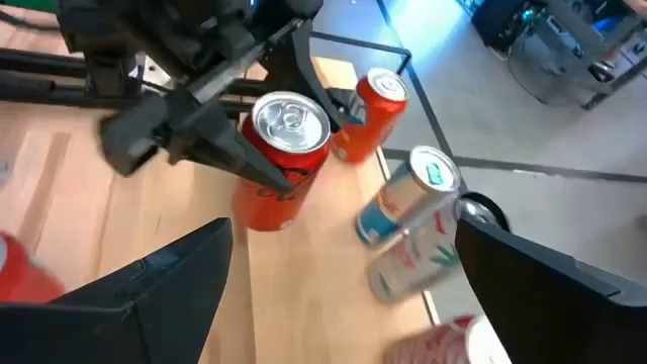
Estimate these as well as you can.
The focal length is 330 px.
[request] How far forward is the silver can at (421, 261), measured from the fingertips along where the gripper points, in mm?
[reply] Estimated 146mm.
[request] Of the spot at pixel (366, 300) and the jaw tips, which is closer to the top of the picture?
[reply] The jaw tips are closer to the top edge than the spot at pixel (366, 300).
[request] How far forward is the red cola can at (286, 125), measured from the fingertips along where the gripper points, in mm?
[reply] Estimated 127mm.
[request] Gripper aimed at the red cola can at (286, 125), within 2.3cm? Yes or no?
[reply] No.
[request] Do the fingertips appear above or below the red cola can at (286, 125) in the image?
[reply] In the image, the fingertips are below the red cola can at (286, 125).
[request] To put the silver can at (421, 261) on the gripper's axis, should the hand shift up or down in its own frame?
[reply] Shift down.
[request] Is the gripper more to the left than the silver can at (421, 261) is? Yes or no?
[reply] Yes.
